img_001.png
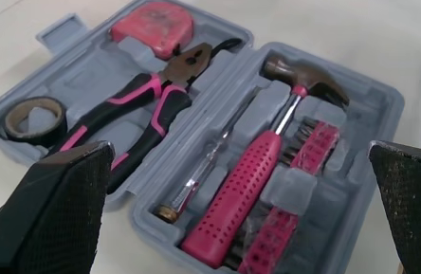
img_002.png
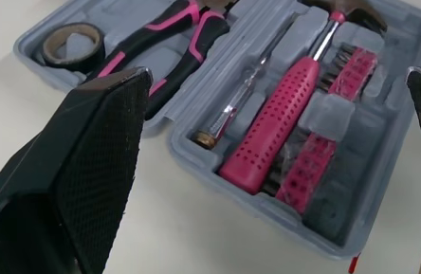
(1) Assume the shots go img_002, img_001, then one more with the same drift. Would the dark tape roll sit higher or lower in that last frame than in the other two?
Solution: Lower.
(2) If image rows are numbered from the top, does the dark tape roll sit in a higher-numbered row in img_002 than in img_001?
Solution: No.
